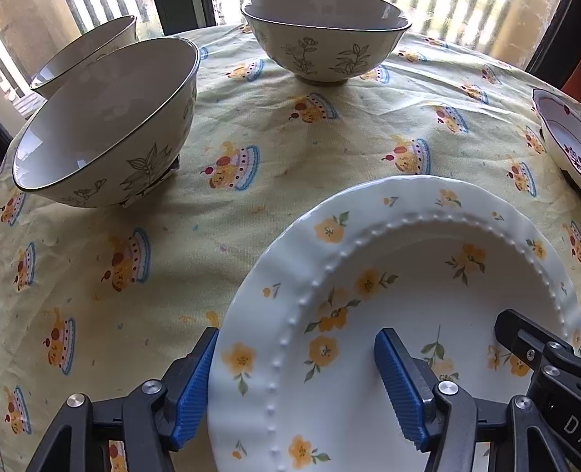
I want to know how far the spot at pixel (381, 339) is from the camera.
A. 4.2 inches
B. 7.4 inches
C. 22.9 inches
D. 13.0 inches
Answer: A
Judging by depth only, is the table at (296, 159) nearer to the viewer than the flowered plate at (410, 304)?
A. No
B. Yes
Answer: A
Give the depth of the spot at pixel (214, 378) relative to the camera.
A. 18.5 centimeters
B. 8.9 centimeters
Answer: B
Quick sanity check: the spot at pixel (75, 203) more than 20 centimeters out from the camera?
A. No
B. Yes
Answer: A
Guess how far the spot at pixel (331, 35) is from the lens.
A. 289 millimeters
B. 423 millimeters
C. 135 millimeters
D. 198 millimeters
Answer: C
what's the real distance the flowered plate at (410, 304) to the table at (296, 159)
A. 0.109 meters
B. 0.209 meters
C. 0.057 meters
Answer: A
